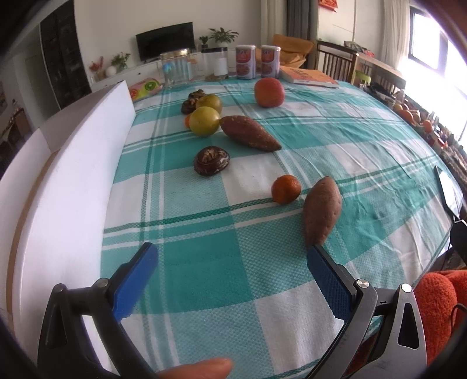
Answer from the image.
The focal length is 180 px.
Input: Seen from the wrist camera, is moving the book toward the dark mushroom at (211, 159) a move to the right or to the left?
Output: Left
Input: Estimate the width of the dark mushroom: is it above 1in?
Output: Yes
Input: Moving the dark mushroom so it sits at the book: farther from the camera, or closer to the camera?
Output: Farther
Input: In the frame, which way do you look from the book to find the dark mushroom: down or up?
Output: Down
